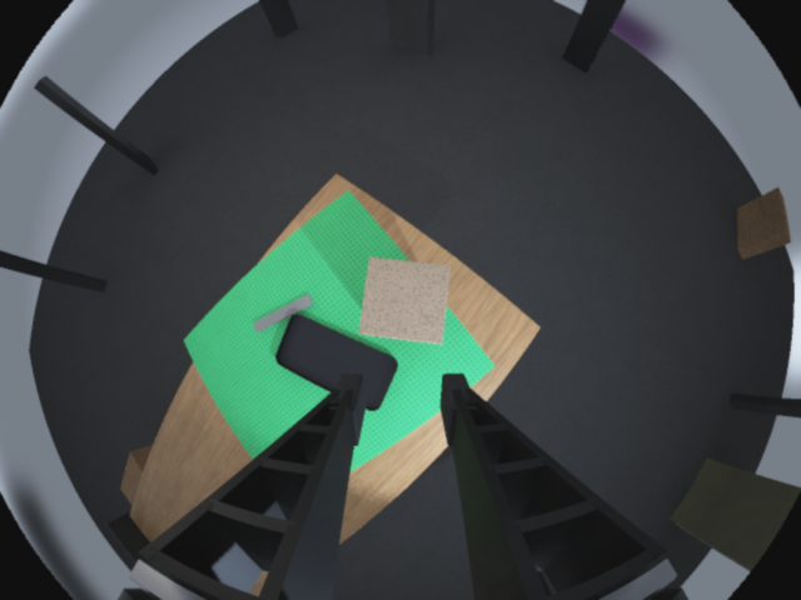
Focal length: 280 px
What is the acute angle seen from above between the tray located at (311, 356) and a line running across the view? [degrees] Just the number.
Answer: 23
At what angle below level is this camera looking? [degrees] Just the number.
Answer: 81
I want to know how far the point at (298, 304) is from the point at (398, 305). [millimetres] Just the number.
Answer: 282
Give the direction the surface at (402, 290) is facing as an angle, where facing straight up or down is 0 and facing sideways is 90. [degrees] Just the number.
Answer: 0
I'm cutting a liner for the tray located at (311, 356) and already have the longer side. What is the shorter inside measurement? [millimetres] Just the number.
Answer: 99
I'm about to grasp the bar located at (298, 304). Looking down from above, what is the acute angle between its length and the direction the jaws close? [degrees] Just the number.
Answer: 25
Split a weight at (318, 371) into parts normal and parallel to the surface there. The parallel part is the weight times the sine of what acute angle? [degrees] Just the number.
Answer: 0
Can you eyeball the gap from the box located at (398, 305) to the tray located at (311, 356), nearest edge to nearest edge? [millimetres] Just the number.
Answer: 25
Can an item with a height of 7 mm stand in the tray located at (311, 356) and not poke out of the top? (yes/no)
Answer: Yes
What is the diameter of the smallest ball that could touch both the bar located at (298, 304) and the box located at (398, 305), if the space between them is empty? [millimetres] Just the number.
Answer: 134
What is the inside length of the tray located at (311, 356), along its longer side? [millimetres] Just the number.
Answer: 209
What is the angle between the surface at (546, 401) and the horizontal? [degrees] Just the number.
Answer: 0
